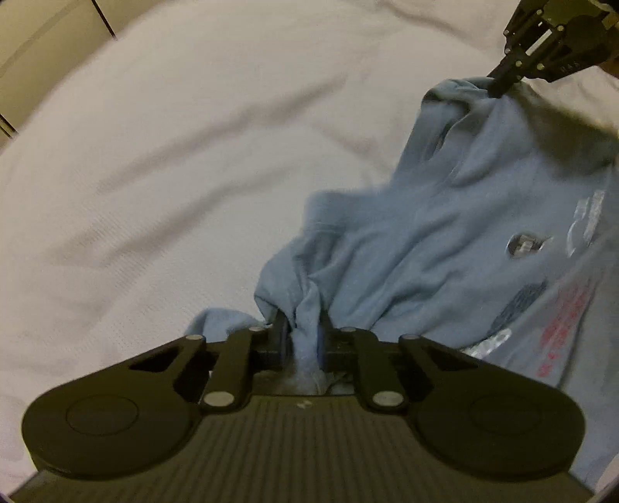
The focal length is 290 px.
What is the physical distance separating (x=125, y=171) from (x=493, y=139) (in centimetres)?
30.5

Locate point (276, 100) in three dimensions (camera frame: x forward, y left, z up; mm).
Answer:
(241, 29, 145)

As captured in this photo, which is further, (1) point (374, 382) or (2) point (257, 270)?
(2) point (257, 270)

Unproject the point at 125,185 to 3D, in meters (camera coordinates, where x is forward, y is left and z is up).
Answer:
(0.214, 0.159, 0.063)

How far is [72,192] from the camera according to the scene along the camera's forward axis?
0.218 metres

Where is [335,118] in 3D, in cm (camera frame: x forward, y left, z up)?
(22.8, -2.3, 11.9)

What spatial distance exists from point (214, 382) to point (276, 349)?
0.104ft

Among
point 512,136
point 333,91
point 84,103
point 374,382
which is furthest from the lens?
point 84,103

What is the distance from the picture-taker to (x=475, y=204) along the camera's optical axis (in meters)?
0.172

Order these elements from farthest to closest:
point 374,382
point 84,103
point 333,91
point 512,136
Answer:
1. point 84,103
2. point 333,91
3. point 512,136
4. point 374,382

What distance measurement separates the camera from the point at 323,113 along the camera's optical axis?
23.2 centimetres

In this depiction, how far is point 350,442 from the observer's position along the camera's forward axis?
2.06 inches

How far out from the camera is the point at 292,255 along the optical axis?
0.556 feet

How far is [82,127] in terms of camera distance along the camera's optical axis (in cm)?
28.0

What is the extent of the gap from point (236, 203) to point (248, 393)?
0.519ft

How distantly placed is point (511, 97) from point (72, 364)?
0.435 metres

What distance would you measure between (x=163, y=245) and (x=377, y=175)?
0.535 feet

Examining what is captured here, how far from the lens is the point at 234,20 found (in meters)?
0.330

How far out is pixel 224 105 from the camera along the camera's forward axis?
0.242 meters

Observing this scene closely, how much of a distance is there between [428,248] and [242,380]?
0.455 ft

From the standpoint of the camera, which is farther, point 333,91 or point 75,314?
point 333,91

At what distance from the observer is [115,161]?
0.745ft

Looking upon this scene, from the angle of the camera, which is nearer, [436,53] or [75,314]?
[75,314]
